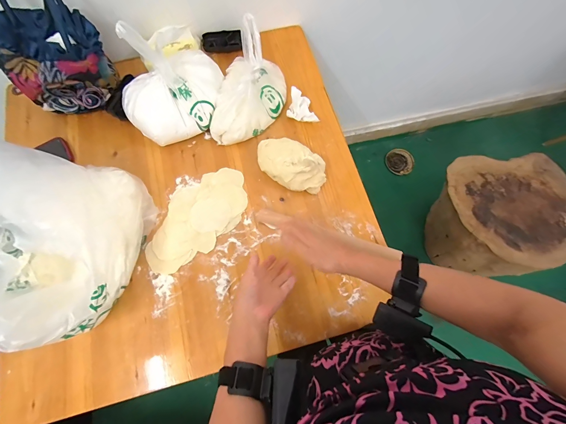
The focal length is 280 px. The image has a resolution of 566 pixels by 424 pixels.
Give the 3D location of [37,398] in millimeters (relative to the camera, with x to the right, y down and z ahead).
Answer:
(-436, 332, 490)

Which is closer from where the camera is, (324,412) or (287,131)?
(324,412)

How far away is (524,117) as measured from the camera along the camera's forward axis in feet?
4.556

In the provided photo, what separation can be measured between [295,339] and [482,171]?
0.965m

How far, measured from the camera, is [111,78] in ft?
2.037

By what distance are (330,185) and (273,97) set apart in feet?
0.803

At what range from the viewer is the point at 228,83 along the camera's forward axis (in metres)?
0.622

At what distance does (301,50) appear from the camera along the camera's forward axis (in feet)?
2.386

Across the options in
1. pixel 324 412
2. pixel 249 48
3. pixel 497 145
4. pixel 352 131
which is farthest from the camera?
pixel 497 145

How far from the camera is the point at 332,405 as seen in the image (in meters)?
0.227

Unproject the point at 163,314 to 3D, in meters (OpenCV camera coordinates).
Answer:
(-0.231, 0.198, 0.531)

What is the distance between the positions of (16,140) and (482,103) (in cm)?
183.1

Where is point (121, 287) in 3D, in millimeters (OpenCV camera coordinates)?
(-297, 140, 509)

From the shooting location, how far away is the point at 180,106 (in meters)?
0.581

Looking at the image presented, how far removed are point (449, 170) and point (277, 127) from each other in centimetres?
73.3

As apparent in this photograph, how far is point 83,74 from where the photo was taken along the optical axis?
56.7 cm

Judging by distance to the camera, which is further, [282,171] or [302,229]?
[282,171]

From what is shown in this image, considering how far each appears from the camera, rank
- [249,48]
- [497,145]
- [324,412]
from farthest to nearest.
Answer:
[497,145] → [249,48] → [324,412]

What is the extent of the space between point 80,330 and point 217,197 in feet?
1.064

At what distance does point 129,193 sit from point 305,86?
485 millimetres

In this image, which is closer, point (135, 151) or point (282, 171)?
point (282, 171)

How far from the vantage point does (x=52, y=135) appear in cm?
66.3

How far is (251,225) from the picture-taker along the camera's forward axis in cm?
59.0
